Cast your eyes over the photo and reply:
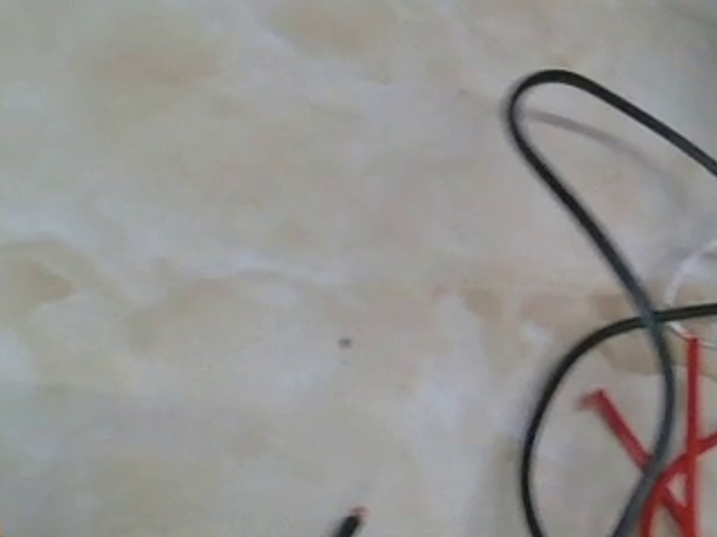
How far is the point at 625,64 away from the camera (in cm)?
24.7

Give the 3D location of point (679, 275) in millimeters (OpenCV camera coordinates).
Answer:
(87, 2, 232)

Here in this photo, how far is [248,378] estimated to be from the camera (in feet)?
0.597

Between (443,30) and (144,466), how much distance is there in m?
0.128

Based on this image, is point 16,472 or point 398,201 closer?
point 16,472

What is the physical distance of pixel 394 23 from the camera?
22.0cm

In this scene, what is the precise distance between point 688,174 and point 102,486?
0.174 meters

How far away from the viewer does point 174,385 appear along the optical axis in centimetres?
17.6

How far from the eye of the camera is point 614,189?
23.2 centimetres

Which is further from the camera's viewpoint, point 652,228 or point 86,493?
point 652,228

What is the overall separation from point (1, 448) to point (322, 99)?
10.0cm

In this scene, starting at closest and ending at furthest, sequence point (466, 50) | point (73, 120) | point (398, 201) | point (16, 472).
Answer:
point (16, 472) → point (73, 120) → point (398, 201) → point (466, 50)

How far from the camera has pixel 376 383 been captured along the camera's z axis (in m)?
0.192

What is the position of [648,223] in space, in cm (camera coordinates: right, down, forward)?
(7.8, -1.2, 23.3)

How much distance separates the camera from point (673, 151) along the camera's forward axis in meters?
0.244

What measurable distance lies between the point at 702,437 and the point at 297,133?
0.126 meters

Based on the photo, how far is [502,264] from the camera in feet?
0.696

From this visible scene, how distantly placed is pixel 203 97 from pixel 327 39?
0.035 m

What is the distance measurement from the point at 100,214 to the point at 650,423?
0.137 m

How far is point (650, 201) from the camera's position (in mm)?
236

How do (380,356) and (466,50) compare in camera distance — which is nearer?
(380,356)

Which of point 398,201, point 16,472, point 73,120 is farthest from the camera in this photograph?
point 398,201

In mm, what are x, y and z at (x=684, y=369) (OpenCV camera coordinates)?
(85, 26, 224)
